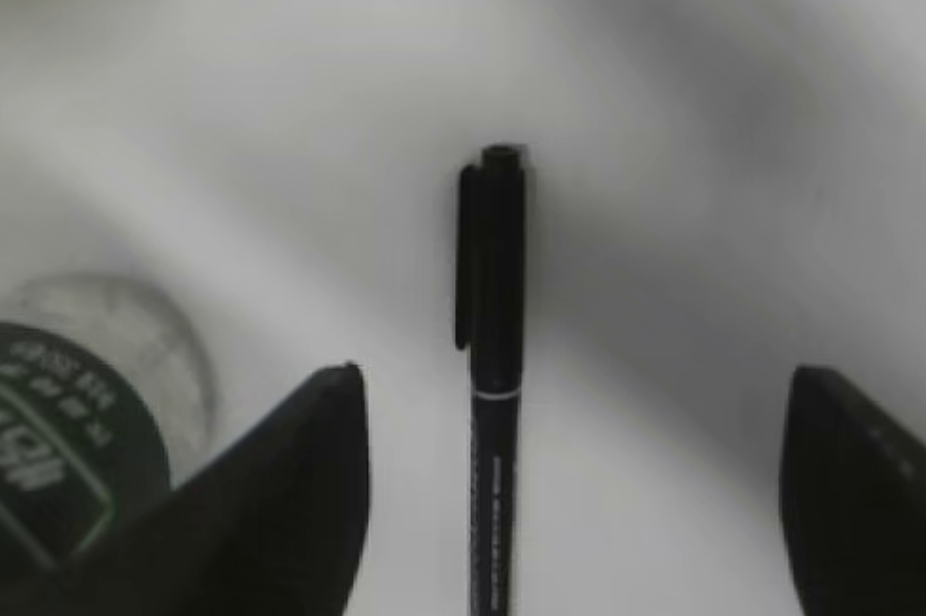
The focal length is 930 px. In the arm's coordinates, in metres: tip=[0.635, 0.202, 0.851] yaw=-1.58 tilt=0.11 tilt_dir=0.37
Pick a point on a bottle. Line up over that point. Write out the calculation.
Bottle: pixel (53, 418)
Where the gripper would land: (583, 260)
Gap right in the image ≈ -0.085 m
Gap up in the image ≈ -0.012 m
Image right, in the arm's axes = (cos(yaw), sin(yaw)) = (cos(-1.58), sin(-1.58)) = (-0.009, -1.000)
Image up, in the arm's axes = (-sin(yaw), cos(yaw)) = (1.000, -0.009)
Move = gap right × image right + gap up × image up = -0.085 × (-0.009, -1.000) + (-0.012) × (1.000, -0.009) = (-0.011, 0.085) m
Goal = tip + move = (0.635, 0.202) + (-0.011, 0.085) = (0.624, 0.287) m
Length of the move = √((-0.011)² + 0.085²) = 0.086 m
Lined up before the move (within 0.02 m)? 0.086 ≥ 0.02, so no
